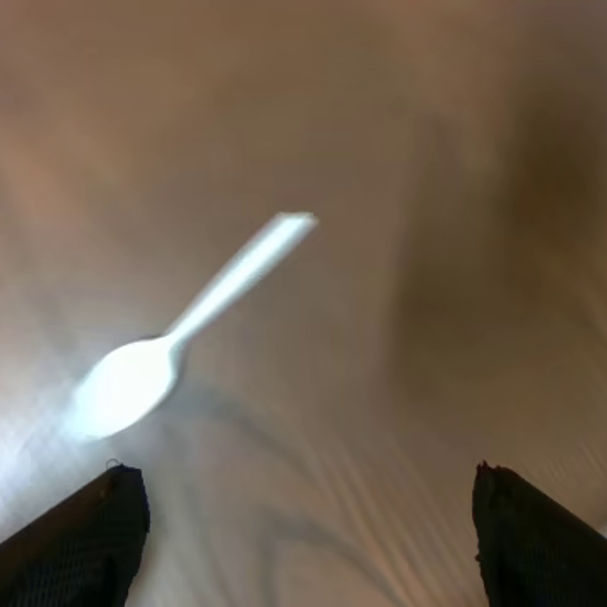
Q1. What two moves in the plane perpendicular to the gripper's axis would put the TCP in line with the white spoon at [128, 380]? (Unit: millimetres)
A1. 97 mm to the left; 100 mm down

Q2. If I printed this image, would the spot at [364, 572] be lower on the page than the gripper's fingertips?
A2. yes

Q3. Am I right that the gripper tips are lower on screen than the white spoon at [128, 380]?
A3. yes

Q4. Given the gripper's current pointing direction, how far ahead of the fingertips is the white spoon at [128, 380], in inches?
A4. 7.2 in

